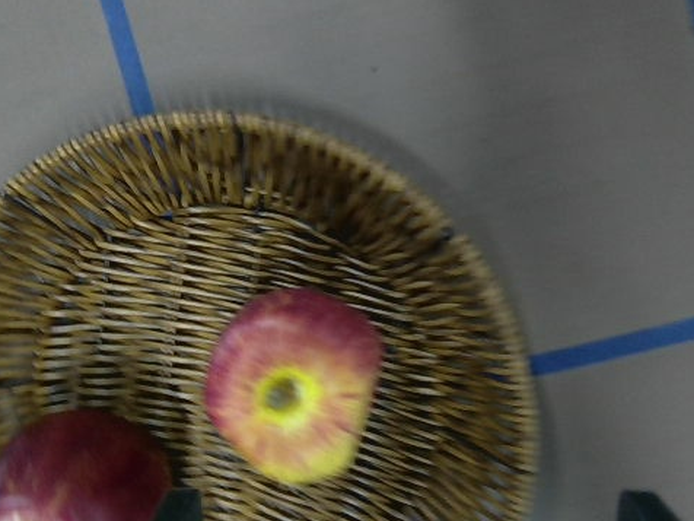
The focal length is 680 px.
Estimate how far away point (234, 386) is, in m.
0.258
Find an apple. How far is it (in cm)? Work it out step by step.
Position in the image: (295, 367)
Edge pixels: (264, 474), (317, 290)
Span in the image = √((317 - 264)² + (474 - 290)²) = 191 px
Real span ≈ 7.4 cm
Depth = focal length × real span / span in the image = 680 × 7.4 / 191 = 26.3 cm
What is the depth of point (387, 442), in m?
0.314
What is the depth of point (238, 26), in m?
0.293
